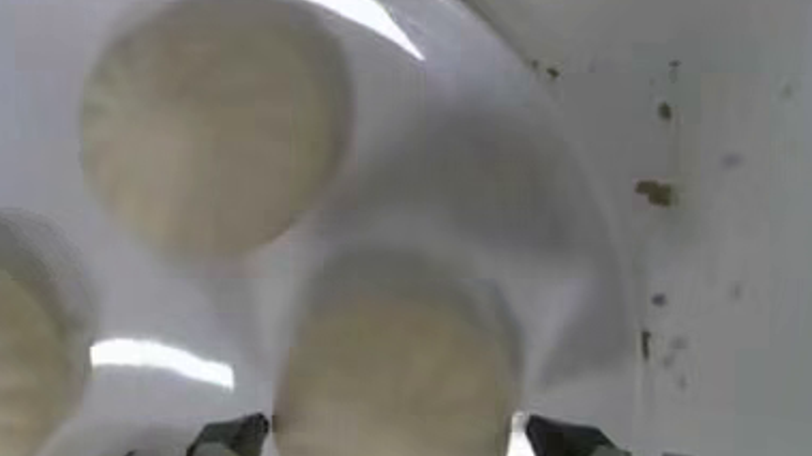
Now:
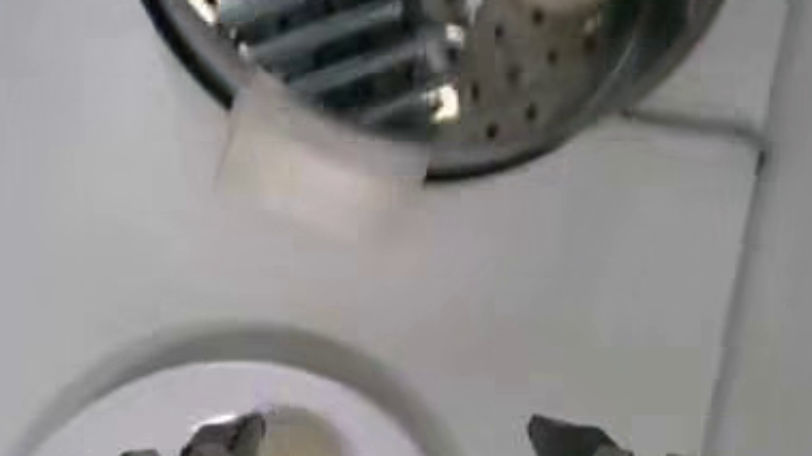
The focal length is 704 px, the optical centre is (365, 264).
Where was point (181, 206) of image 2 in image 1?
out of view
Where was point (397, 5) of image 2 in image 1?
out of view
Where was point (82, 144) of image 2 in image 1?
out of view
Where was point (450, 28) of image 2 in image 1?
out of view
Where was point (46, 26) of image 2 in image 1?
out of view
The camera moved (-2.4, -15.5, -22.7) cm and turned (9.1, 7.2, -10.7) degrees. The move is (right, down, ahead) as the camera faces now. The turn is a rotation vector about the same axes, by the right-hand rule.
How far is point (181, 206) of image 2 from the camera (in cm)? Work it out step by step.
Match in image 1: out of view, so can't triangulate
Estimated depth ≈ 47.1 cm
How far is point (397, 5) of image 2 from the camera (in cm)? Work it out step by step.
Match in image 1: out of view, so can't triangulate
Estimated depth ≈ 36.2 cm
